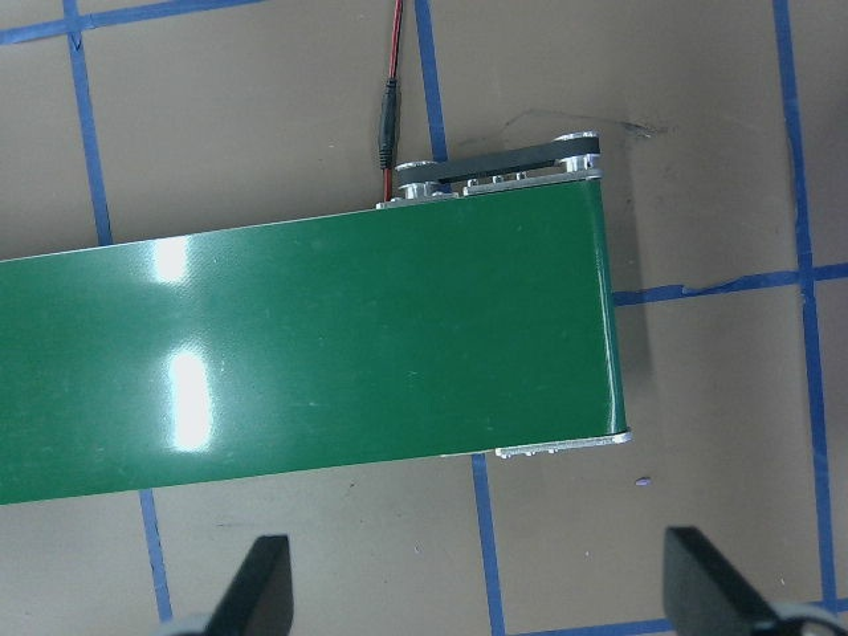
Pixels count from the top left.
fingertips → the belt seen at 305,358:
22.6 centimeters
